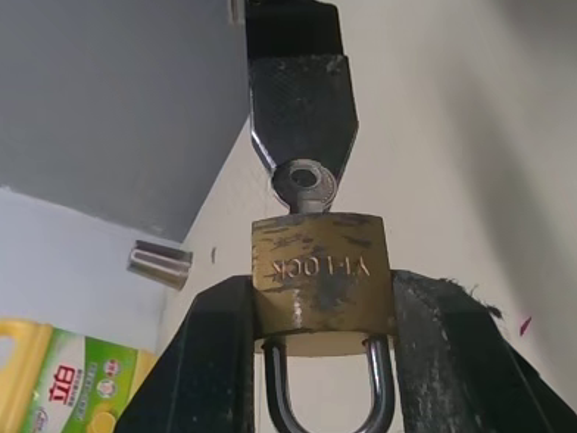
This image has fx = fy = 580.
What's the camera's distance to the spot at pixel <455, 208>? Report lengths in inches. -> about 9 inches
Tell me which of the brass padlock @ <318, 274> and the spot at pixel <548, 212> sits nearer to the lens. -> the brass padlock @ <318, 274>
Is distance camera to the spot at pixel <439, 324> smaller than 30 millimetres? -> no
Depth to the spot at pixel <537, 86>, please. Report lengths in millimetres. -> about 214 millimetres
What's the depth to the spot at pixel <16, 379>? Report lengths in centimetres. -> about 62 centimetres
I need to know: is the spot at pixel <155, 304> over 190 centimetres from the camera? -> no
